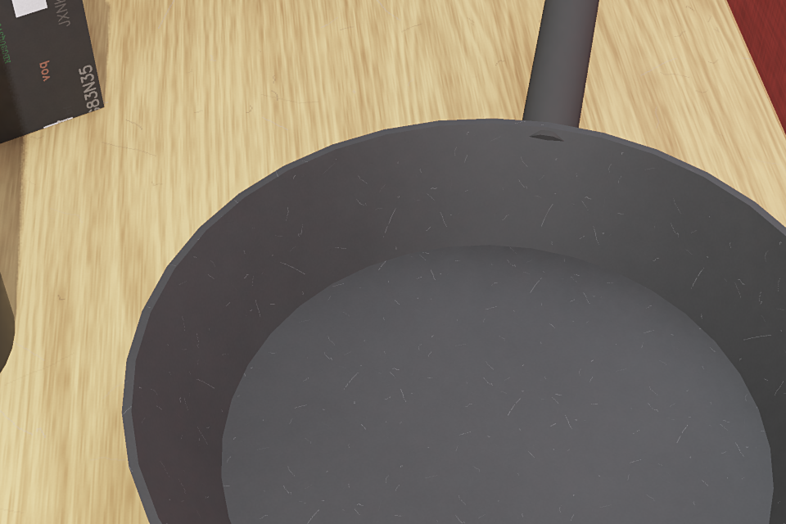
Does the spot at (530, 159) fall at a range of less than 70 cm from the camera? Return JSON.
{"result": true}

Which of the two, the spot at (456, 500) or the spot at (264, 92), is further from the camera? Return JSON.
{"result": "spot at (264, 92)"}

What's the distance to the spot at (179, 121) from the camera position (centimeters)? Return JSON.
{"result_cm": 59.1}

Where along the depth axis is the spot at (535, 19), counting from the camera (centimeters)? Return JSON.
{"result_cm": 63.8}

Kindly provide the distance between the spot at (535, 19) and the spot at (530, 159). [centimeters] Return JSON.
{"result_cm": 13.6}

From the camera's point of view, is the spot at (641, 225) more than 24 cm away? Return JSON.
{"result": true}

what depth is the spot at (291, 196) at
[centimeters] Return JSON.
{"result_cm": 50.6}

